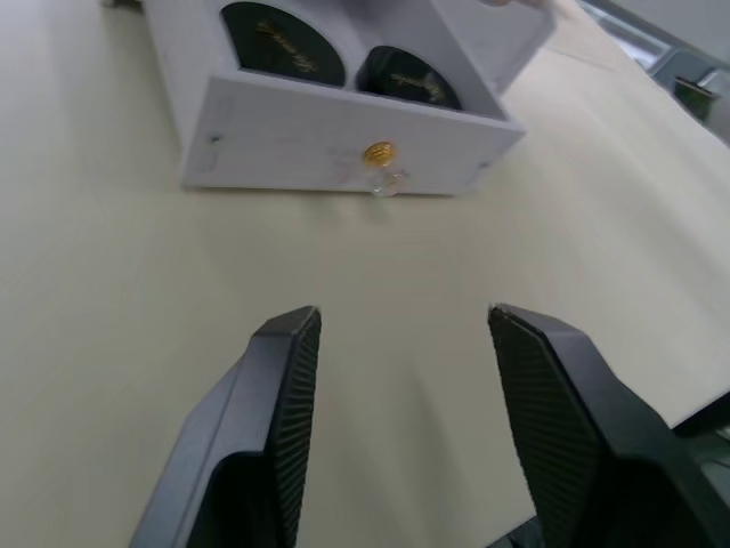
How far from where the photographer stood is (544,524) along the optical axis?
0.071 metres

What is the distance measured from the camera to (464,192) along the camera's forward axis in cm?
22.9

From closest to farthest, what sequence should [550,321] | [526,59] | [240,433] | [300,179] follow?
1. [240,433]
2. [550,321]
3. [300,179]
4. [526,59]

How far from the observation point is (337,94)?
14.9 cm

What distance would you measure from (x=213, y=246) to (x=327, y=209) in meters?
0.053

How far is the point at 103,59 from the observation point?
0.174m

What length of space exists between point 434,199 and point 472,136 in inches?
1.39

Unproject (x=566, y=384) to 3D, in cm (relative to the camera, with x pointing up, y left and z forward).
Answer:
(-1.6, -3.0, 6.5)

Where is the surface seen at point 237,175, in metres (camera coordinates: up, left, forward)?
(0.035, 0.046, 0.161)

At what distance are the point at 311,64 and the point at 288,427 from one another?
149 mm

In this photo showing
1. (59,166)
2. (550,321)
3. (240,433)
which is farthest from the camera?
(59,166)

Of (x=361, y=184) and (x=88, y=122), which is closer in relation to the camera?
(x=88, y=122)

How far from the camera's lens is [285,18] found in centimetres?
17.8

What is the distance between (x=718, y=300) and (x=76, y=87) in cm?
37.9

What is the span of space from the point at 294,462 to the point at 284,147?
0.386ft

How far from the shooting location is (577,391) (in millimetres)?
63

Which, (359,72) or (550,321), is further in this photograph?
(359,72)

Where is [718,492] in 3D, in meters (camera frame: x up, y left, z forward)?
(-0.026, -0.041, 0.052)

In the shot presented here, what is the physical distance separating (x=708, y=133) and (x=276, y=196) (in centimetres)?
65.9

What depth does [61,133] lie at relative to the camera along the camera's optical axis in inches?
5.73

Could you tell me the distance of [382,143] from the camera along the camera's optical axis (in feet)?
0.580

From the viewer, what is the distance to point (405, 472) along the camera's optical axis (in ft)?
0.426

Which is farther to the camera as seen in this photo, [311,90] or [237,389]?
[311,90]
